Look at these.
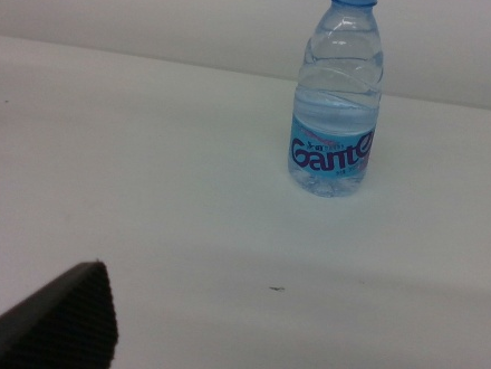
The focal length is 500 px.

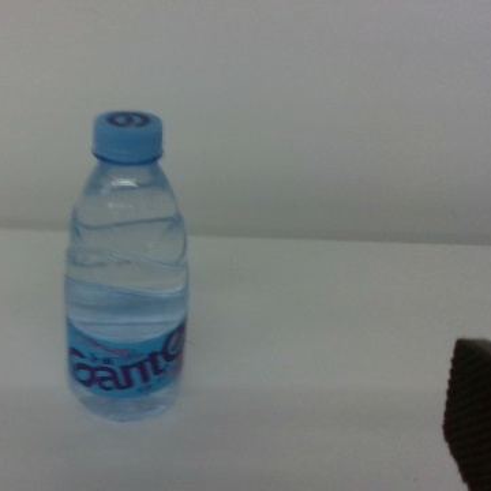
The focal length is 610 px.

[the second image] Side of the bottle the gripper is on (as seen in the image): right
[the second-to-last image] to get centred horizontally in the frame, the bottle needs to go left.
